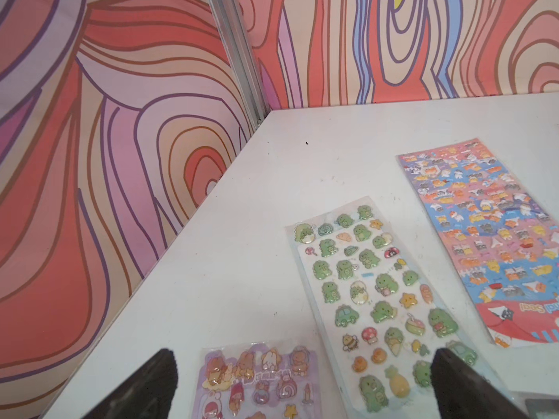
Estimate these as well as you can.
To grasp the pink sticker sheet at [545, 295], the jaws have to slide right.
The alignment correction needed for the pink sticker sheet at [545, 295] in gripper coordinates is 0.178 meters right and 0.046 meters down.
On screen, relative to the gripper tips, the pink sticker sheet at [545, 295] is higher.
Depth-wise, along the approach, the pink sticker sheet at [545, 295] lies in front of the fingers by 0.084 meters.
